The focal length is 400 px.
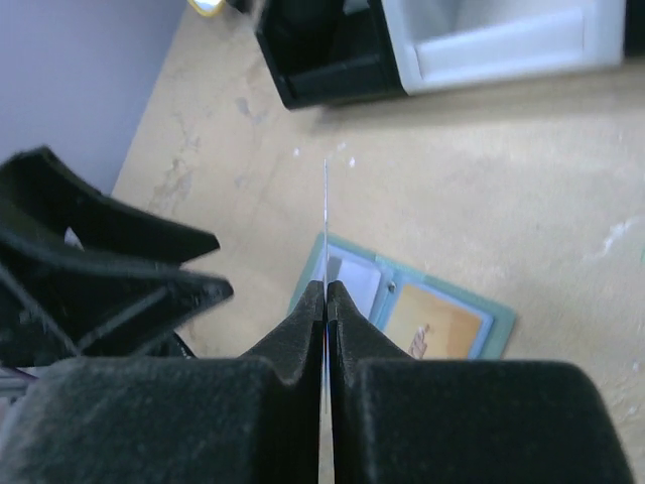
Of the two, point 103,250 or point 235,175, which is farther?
point 235,175

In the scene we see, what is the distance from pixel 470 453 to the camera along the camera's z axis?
0.097ft

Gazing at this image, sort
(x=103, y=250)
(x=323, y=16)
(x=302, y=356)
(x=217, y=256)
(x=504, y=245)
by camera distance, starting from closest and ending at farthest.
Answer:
1. (x=302, y=356)
2. (x=504, y=245)
3. (x=103, y=250)
4. (x=323, y=16)
5. (x=217, y=256)

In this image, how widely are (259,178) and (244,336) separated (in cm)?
15.4

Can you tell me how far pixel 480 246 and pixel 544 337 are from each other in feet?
0.20

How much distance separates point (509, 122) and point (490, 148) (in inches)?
0.75

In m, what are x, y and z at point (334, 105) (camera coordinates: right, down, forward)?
(0.004, -0.126, 0.350)

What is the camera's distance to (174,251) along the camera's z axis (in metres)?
0.27

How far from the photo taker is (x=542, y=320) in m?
0.21

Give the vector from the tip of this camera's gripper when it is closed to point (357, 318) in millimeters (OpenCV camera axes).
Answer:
(9, 3, -45)

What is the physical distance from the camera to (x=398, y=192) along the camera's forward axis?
0.935 ft

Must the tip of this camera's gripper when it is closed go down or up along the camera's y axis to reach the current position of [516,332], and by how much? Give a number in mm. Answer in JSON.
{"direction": "down", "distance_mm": 30}

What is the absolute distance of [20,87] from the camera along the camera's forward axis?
1.813 ft

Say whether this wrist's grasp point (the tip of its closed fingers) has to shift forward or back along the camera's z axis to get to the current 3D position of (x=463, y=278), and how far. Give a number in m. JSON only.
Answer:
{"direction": "forward", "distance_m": 0.091}

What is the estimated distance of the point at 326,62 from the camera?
1.176ft

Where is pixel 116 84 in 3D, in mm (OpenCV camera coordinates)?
(-341, -262, 627)

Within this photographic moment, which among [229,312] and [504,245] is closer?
[504,245]

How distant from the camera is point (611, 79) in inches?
8.35

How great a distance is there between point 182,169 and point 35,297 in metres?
0.36

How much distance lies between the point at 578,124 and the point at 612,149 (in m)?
0.02

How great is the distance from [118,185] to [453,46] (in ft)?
1.92

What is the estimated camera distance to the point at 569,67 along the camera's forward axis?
0.20 metres

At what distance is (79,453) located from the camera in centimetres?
3.0

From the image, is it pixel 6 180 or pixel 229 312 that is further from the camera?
pixel 229 312

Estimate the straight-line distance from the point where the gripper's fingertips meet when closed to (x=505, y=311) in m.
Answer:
0.12

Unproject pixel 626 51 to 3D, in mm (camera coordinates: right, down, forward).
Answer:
(139, -92, 183)

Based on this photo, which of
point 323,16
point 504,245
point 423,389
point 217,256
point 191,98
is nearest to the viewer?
point 423,389
